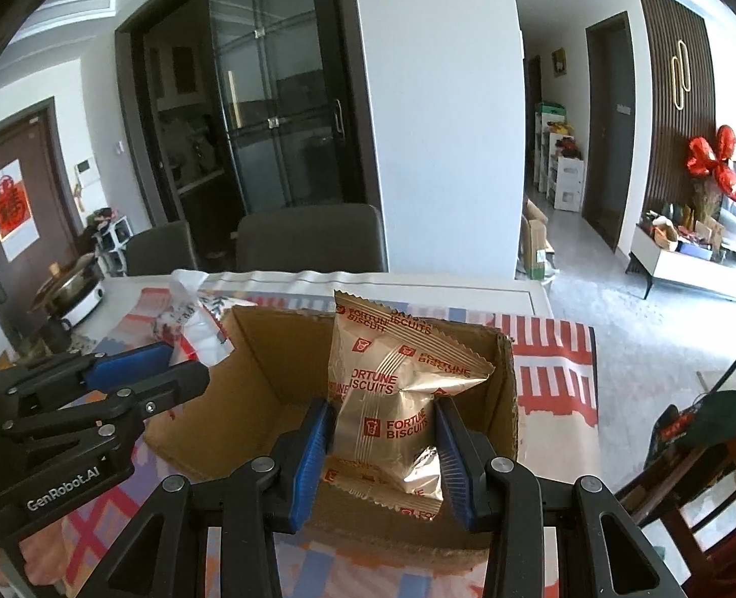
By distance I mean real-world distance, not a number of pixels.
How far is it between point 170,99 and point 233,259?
5.031 feet

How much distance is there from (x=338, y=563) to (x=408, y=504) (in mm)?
176

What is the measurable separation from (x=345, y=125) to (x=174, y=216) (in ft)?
4.50

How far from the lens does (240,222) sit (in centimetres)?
69.3

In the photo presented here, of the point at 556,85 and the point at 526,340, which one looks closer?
the point at 526,340

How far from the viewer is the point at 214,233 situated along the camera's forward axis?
2270 mm

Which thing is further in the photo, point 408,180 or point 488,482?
point 408,180

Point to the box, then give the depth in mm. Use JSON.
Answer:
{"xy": [256, 373], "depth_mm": 295}

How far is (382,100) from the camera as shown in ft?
3.35

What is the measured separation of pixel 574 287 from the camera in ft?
5.41

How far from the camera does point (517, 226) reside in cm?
118.1

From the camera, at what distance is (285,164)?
139.6 cm

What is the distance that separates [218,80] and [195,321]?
1650mm

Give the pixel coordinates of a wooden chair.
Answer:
(705,484)

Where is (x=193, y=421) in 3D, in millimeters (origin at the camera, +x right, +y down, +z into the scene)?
(-140, 95, 206)

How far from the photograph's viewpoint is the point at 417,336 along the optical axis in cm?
10.8

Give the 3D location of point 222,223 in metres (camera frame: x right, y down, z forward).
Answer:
(-1.204, -0.635, 2.335)

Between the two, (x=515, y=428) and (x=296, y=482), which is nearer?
(x=296, y=482)

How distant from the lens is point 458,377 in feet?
0.33
